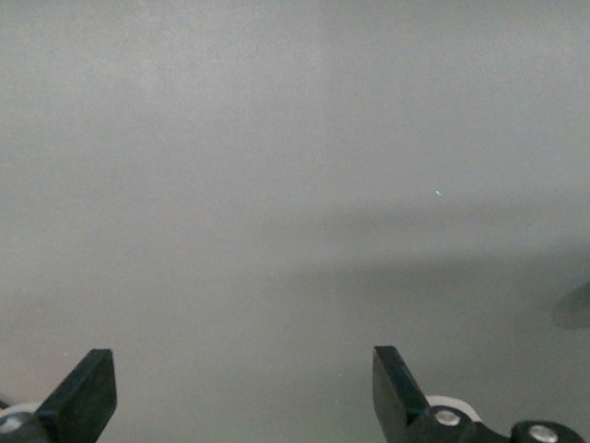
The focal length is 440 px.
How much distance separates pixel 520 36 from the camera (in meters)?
0.524

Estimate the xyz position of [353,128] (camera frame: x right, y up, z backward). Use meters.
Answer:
(0.071, 0.114, -0.543)

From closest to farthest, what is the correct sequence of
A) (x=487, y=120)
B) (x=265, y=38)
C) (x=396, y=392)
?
(x=396, y=392), (x=265, y=38), (x=487, y=120)

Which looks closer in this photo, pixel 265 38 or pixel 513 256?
pixel 265 38

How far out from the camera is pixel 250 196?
56.0 centimetres

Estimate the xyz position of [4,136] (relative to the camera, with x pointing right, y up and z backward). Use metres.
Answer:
(-0.364, 0.106, -0.530)

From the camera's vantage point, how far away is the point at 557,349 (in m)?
0.628

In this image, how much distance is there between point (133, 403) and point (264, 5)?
56.1 centimetres

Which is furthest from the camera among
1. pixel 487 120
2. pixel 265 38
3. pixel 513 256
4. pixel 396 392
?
pixel 513 256

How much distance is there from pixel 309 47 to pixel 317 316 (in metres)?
0.344

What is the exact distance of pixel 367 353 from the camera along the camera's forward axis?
2.031 ft

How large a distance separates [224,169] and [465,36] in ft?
1.077

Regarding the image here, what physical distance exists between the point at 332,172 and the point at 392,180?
0.077 m

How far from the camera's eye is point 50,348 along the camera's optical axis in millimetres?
603

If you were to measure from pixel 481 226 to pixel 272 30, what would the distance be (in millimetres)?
358

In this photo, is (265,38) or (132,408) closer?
(265,38)

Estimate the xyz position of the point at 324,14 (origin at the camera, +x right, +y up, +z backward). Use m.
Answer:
(0.034, 0.241, -0.510)

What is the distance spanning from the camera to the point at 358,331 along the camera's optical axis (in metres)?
0.611

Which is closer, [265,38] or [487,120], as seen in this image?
[265,38]

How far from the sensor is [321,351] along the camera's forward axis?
61.6 cm

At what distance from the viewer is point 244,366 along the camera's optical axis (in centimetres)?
61.8

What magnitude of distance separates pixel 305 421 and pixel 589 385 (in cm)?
40.0

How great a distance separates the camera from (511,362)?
63.1 centimetres
